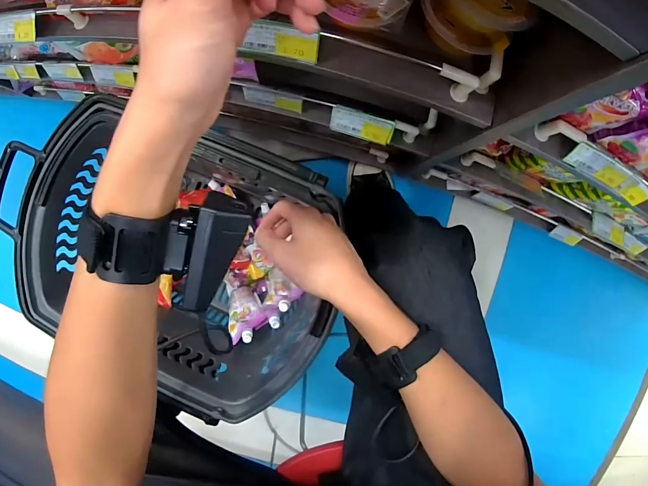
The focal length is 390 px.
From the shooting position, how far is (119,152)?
0.531 ft

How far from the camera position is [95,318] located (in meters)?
0.178

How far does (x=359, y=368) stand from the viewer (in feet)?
1.132

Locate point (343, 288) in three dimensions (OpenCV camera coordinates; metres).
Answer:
(0.016, 0.037, 0.315)

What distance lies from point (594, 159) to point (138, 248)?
402 mm

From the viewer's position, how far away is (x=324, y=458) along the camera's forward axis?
0.465 m

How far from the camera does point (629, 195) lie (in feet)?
1.091

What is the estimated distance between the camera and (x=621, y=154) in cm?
29.7

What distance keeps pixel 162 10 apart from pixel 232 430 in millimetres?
928

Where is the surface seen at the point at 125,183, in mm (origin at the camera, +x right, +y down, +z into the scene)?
(-93, -29, 164)

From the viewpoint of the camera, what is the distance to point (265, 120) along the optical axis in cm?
71.2

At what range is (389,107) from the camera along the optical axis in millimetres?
468

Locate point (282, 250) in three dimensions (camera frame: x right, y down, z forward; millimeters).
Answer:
(-36, 6, 335)

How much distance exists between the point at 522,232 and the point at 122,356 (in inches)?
34.22

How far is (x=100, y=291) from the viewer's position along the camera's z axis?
0.588 ft
